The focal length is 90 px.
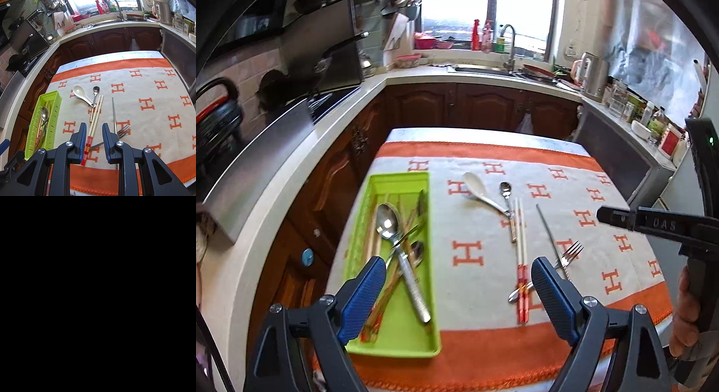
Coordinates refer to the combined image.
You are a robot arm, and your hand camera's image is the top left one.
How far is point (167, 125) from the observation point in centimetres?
20.9

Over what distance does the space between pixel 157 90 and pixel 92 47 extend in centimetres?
82.2

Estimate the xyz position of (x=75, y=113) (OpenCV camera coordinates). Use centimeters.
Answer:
(-8.1, 5.5, 32.5)

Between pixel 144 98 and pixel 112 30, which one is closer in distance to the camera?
pixel 144 98

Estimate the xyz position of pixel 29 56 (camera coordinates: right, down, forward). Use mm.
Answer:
(-630, -403, 622)

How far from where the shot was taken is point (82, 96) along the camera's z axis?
0.353m

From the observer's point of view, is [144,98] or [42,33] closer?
[144,98]

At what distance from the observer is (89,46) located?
0.869m

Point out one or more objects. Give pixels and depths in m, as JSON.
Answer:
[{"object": "fork", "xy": [123, 131], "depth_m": 0.243}, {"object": "chopsticks", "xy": [97, 114], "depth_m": 0.295}, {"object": "stove", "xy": [29, 63], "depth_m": 0.640}]

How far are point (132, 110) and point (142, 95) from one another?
0.067m

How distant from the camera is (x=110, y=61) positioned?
1.471 ft

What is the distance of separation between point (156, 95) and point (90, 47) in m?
0.846

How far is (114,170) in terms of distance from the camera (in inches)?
7.18

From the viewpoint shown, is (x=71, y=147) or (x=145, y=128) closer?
(x=71, y=147)

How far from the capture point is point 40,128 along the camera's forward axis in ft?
1.042

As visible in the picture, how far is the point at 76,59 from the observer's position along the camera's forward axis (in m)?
1.000

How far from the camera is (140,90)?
306 mm

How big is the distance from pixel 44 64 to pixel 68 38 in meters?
0.414
